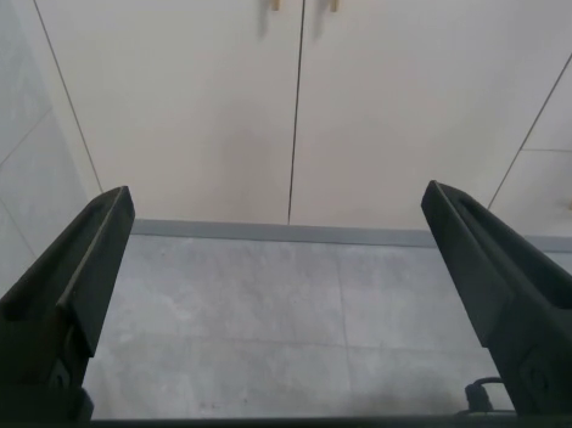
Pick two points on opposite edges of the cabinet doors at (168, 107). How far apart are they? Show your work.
Actual size ~ 38.3 cm
Edge pixels: (76, 107), (293, 107)
Apparent size = 293 - 76 = 217 px
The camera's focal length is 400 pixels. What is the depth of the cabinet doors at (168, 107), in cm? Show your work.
Distance = focal length * actual size / apparent size = 400 * 38.3 / 217 = 70.6 cm
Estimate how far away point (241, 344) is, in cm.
78.3
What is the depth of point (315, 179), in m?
0.789
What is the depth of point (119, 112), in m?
0.702
